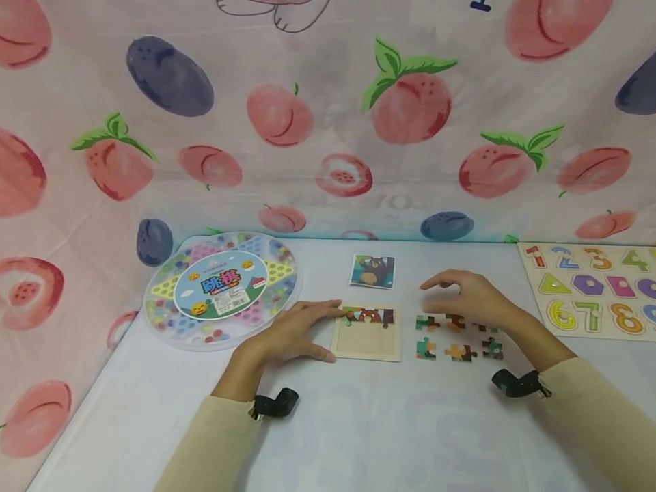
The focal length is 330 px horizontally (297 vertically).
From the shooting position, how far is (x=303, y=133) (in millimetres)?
485

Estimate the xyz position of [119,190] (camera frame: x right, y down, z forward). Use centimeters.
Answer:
(-34.1, -10.2, 57.4)

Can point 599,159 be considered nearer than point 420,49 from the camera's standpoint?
No

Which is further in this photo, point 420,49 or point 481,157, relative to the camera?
point 481,157

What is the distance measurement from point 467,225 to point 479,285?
0.644ft

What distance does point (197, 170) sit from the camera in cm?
58.1

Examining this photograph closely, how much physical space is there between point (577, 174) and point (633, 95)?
0.447 feet

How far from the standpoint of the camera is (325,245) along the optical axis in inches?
27.37

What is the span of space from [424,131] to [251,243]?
0.418m

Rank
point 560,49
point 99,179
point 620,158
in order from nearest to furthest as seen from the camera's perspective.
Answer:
point 560,49
point 620,158
point 99,179

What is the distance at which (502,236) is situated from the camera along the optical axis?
2.091 feet

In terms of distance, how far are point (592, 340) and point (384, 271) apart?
0.358 metres

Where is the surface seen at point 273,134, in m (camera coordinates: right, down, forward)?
(-0.079, -0.182, 0.491)

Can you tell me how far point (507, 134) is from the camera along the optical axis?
1.444ft

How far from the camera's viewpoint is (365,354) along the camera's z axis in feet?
1.679

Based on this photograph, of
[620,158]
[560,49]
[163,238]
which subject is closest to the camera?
[560,49]

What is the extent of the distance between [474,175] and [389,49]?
244 mm

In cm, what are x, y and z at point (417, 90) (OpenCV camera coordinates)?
(11.6, -22.1, 41.3)

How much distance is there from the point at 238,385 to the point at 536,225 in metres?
0.586

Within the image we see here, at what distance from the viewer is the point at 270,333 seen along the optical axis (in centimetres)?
45.1

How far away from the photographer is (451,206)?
1.879ft

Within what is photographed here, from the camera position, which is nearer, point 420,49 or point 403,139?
point 420,49

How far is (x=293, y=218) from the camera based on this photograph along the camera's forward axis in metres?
0.667
